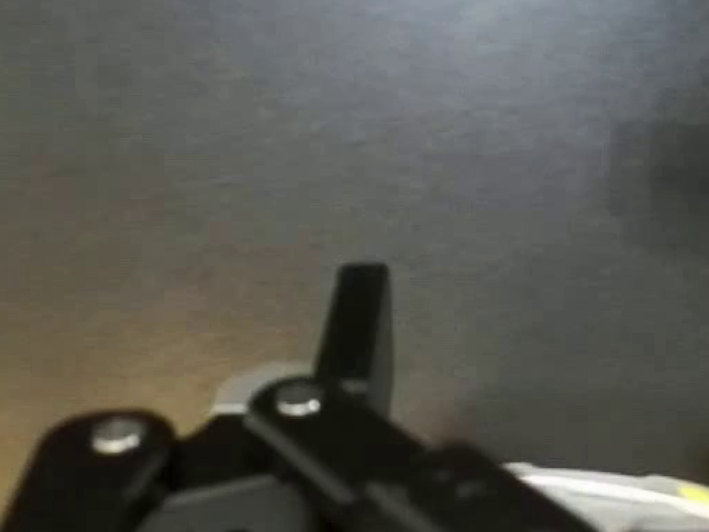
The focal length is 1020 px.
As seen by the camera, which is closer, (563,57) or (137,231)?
(563,57)

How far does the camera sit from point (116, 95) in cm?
28.7

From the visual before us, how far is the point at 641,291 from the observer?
24.6 centimetres

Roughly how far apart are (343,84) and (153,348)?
4.13 inches

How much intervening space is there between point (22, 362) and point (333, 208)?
0.407 feet

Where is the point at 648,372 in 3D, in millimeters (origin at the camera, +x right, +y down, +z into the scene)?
(74, 27, 252)

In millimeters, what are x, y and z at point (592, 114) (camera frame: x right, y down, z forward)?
(56, -36, 235)

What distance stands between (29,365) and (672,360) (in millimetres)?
198

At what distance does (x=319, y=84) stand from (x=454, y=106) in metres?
0.036

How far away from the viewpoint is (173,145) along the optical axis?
0.285 metres

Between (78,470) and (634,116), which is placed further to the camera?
(634,116)

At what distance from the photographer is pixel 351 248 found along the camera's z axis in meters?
0.274

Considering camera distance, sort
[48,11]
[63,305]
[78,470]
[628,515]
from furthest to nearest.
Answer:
[63,305], [48,11], [628,515], [78,470]

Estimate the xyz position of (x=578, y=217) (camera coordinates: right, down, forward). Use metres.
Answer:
(0.055, -0.012, 0.246)

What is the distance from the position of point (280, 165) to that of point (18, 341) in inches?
4.49

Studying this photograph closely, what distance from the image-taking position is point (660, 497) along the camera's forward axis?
21.9cm

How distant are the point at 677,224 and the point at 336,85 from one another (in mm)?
92

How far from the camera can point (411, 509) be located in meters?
0.091

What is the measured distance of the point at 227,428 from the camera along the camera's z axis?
0.403 feet

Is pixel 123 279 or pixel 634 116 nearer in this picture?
pixel 634 116

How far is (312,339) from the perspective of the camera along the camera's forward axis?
0.289 meters

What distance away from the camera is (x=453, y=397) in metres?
0.278

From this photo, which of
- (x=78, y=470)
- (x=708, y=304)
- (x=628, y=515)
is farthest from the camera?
(x=708, y=304)
